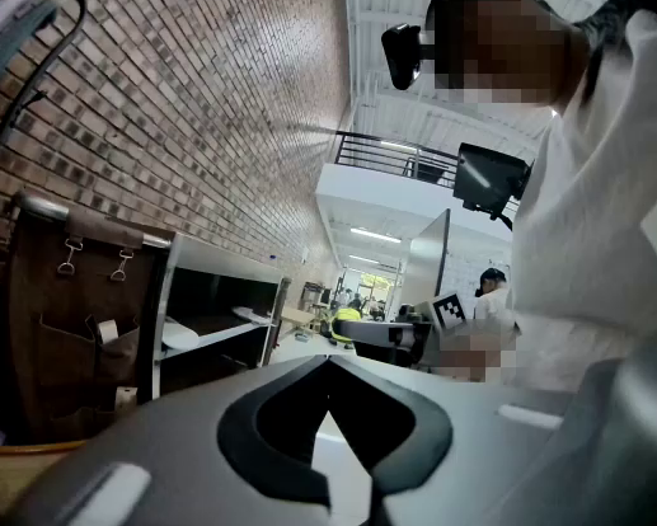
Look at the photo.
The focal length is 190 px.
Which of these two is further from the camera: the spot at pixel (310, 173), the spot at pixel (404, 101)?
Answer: The spot at pixel (404, 101).
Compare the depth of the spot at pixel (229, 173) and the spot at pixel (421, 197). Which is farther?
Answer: The spot at pixel (421, 197).
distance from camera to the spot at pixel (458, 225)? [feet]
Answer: 8.4 feet.
